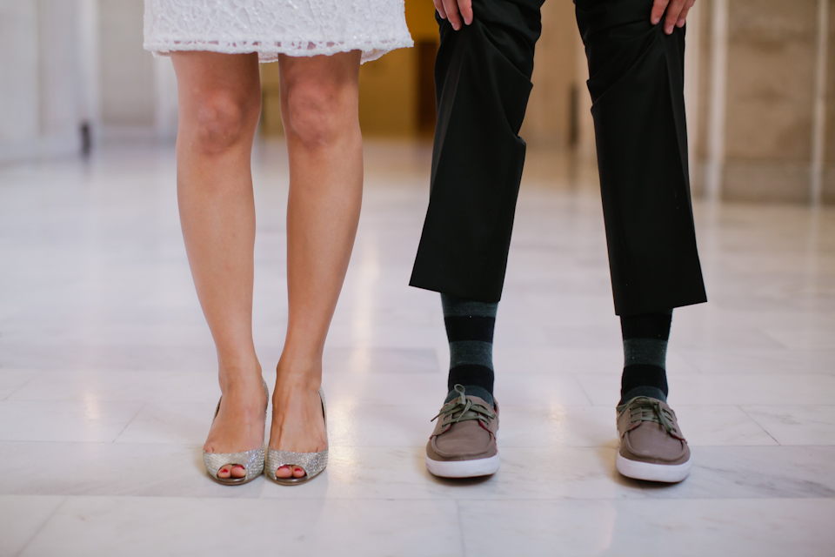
The striped sock at (470, 345) sits 187 centimeters from the camera.
To grasp the glitter high heel shoe at (237, 458), the gripper must open about 9 centimeters.
Side to side, the width of the tan boat shoe at (464, 439) is about 9 centimeters.
